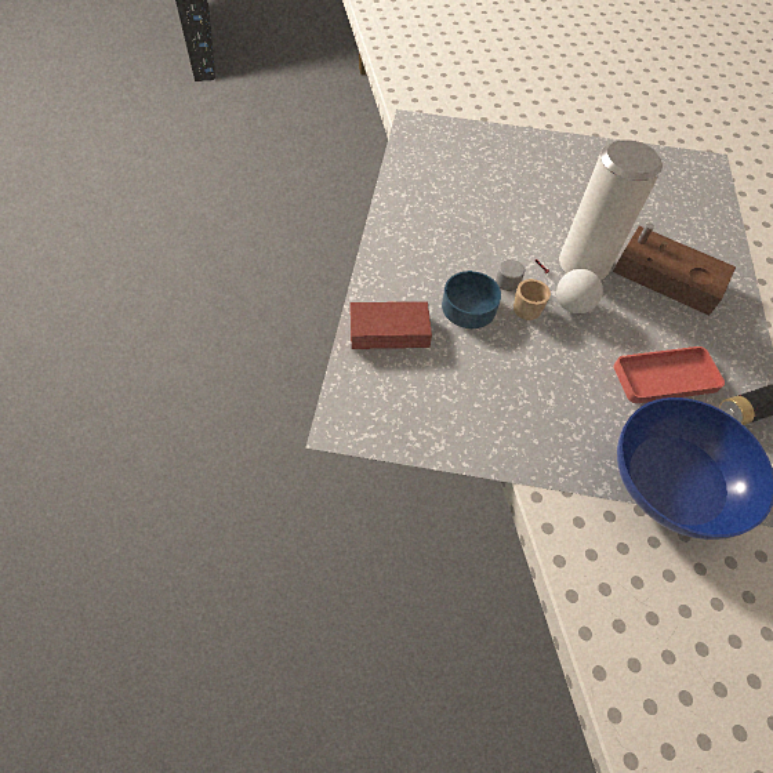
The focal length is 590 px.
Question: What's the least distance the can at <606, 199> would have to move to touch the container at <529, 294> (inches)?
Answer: ~1.9 in

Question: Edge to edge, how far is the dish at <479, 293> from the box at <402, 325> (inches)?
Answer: ~0.7 in

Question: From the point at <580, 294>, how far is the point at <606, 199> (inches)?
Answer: ~3.4 in

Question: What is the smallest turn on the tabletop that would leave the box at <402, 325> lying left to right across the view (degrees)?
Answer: ~3°

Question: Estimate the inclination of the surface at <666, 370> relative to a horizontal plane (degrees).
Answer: ~0°

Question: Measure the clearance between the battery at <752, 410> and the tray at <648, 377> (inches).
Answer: ~0.6 in

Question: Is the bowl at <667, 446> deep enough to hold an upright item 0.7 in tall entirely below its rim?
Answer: Yes

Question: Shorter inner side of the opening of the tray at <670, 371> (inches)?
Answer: ~1.7 in

